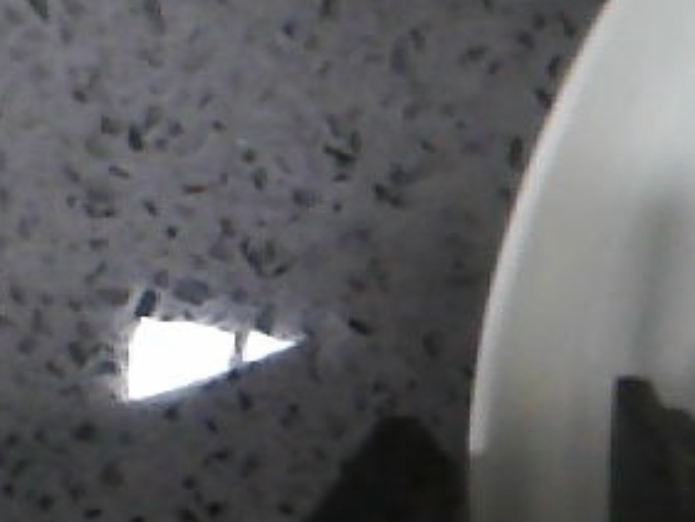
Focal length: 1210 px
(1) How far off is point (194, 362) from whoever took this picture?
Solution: Roughly 5.2 in
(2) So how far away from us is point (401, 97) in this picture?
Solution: Roughly 5.0 in
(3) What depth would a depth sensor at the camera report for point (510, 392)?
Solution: Roughly 4.8 in
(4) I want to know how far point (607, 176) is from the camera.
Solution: Roughly 4.7 in
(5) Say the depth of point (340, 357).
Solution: Roughly 5.2 in
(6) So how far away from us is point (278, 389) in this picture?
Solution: Roughly 5.2 in
